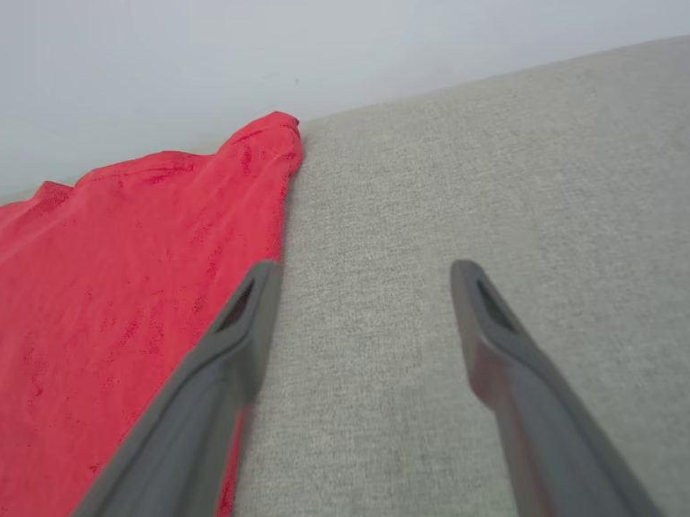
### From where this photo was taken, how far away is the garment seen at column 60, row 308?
Roughly 27.2 cm

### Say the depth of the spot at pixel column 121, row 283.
Roughly 27.2 cm

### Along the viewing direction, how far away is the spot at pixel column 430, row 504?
Roughly 15.4 cm

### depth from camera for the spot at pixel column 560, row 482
Roughly 6.0 cm

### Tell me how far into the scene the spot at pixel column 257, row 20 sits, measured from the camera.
Roughly 45.8 cm

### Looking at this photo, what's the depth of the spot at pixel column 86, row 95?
Roughly 51.9 cm

